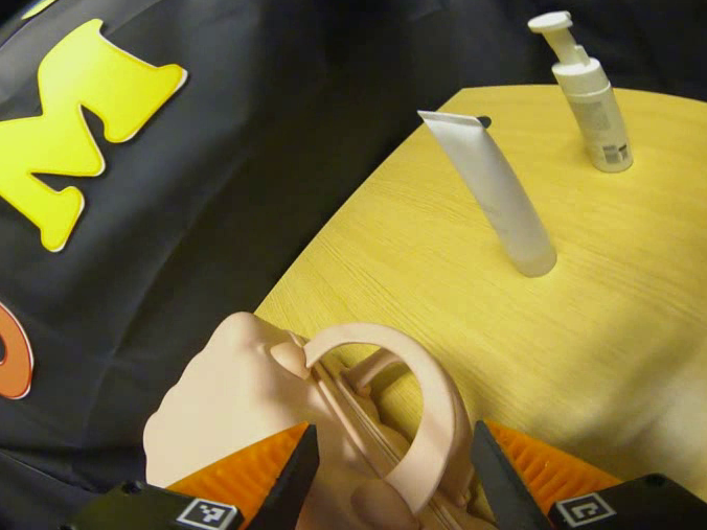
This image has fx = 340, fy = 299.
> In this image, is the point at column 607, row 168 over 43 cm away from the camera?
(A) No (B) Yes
A
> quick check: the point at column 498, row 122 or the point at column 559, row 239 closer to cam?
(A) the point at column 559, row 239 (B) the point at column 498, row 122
A
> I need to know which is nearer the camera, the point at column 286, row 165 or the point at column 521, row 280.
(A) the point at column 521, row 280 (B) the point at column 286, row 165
A
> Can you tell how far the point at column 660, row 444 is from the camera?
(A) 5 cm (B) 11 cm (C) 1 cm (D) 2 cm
B
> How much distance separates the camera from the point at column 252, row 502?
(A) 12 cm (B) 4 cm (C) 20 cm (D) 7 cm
D
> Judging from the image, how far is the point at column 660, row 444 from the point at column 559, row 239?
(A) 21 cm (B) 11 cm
A
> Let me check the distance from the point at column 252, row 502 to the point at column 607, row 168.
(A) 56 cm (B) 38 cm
B
